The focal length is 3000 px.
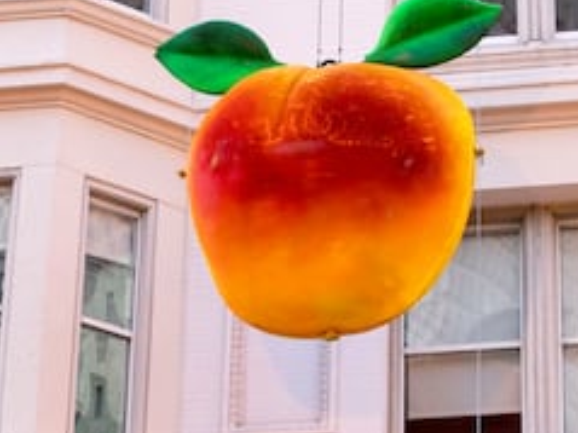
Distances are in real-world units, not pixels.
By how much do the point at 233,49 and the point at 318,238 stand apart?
1800 mm

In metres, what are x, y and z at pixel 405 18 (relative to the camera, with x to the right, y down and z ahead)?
(0.51, -0.86, 13.02)

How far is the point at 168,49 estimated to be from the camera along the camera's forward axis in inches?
525

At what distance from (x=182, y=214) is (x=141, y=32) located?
1.11 metres

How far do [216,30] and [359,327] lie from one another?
1823 millimetres

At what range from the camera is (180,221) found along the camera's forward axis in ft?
56.1

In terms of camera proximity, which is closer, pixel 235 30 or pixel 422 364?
pixel 235 30

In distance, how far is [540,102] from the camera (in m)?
16.9

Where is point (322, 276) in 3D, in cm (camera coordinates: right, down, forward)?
(13, 24, 1179)

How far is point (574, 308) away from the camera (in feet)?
55.2

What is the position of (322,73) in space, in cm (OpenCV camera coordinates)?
(14, -58, 1215)

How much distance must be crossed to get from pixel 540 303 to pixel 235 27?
4075 mm

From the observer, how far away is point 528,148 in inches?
668

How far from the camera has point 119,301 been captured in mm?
16843

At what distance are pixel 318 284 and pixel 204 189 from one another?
66cm

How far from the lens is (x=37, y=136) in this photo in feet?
55.7

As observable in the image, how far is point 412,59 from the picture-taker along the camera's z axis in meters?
13.0

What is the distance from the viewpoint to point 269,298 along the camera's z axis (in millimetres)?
11899

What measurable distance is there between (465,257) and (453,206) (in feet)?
16.7
